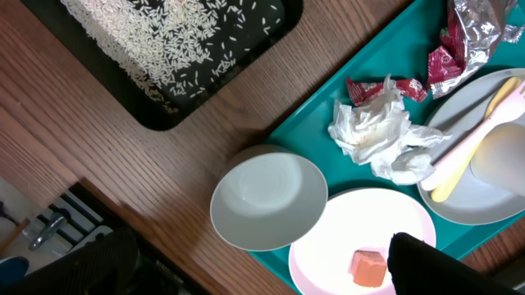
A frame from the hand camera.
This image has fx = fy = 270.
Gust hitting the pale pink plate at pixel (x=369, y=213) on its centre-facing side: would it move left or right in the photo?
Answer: right
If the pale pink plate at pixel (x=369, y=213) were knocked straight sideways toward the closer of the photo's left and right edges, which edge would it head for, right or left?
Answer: right
